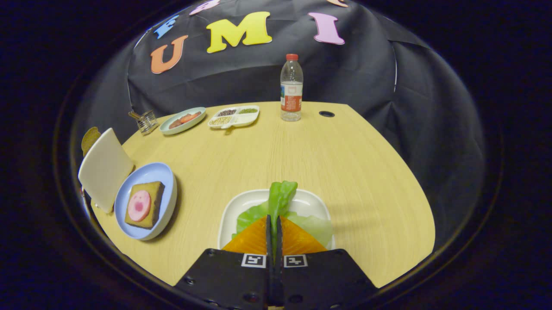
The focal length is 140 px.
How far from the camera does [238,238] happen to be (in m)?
0.090

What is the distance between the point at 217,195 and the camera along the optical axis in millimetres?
201

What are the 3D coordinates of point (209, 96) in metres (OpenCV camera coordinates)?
(-0.390, -0.394, 0.627)

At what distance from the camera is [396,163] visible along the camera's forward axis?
0.245 meters

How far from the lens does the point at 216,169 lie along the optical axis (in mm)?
250

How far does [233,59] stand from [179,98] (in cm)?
41.9

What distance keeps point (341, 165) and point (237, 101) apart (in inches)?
25.85

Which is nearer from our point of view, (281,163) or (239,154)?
(281,163)

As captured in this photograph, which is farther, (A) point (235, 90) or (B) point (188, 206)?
(A) point (235, 90)

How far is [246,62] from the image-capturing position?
1.696 ft

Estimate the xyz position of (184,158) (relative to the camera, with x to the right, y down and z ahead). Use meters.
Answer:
(-0.234, 0.002, 0.281)

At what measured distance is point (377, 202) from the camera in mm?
174

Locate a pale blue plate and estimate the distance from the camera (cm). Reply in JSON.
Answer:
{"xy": [166, 175], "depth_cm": 22.1}

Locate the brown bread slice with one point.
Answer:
[154, 191]

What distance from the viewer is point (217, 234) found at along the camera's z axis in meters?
0.146

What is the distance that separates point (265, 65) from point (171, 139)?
1.880ft

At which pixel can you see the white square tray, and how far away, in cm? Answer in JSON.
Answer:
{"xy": [311, 199], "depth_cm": 18.9}

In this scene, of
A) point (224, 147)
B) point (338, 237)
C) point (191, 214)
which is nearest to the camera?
point (338, 237)

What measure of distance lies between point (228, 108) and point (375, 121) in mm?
832

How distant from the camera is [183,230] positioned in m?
0.140
